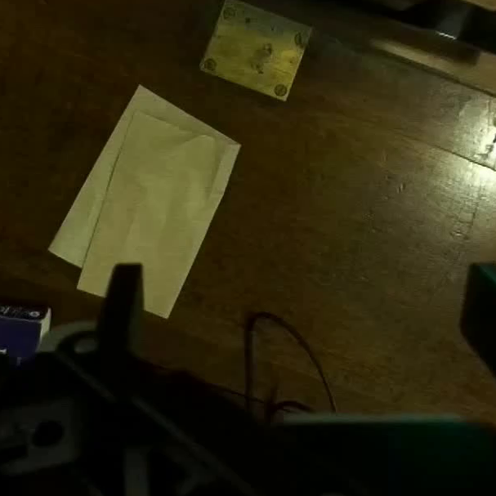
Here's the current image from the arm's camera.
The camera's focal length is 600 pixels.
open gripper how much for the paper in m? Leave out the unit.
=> 0.114
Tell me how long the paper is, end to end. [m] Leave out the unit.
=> 0.178
